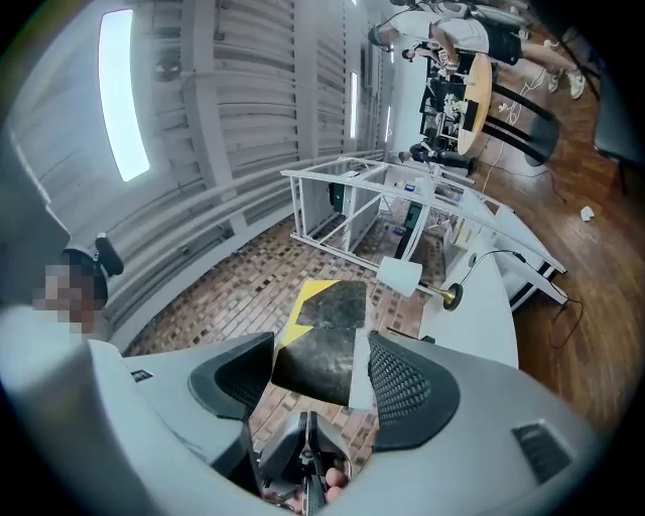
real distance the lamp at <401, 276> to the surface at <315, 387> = 69 centimeters.
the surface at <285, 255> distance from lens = 147 centimeters.
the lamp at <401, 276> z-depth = 66 centimeters.
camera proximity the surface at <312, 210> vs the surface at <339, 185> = The surface at <339, 185>.
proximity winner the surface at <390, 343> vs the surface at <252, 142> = The surface at <390, 343>.
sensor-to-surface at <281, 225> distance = 188 centimeters.
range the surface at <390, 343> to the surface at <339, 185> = 116 centimeters.
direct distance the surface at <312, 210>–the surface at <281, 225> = 57 centimeters.
